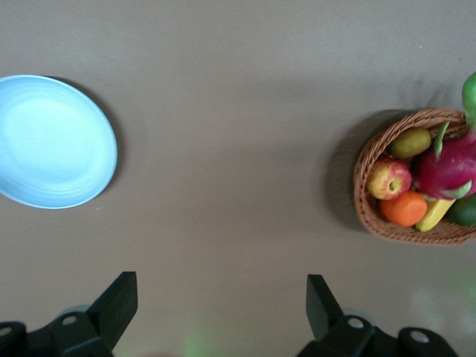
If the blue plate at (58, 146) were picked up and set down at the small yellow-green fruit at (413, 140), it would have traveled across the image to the right.
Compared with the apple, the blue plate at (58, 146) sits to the left in the photo.
